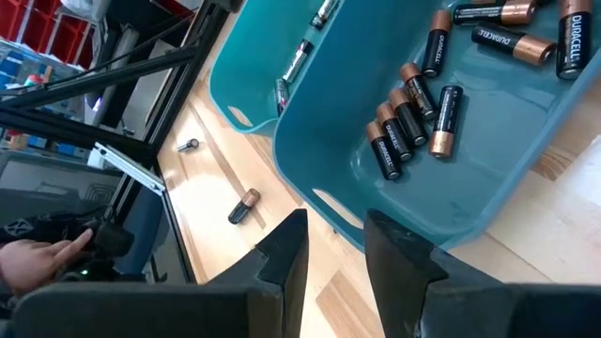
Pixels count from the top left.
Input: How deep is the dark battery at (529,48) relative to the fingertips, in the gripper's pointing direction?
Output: Around 9.8 cm to go.
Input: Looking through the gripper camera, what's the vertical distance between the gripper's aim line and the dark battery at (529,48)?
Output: It's 6.2 cm up.
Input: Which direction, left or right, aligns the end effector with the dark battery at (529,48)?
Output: Right.
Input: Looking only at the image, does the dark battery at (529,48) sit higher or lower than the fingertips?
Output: In the image, the dark battery at (529,48) appears higher than the fingertips.
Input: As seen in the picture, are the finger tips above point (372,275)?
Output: Yes.
